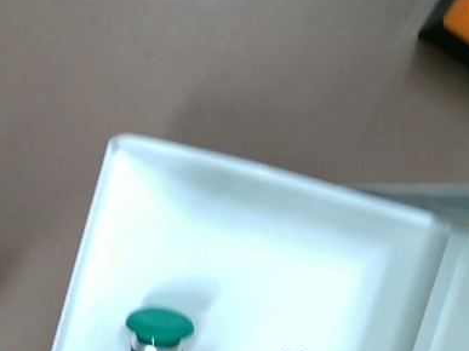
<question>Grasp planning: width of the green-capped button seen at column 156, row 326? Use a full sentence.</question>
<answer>The green-capped button seen at column 156, row 326 is approximately 3.6 centimeters in width.</answer>
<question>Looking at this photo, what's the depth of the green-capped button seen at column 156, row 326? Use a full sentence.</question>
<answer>The range from the camera to the green-capped button seen at column 156, row 326 is 25.7 centimeters.</answer>
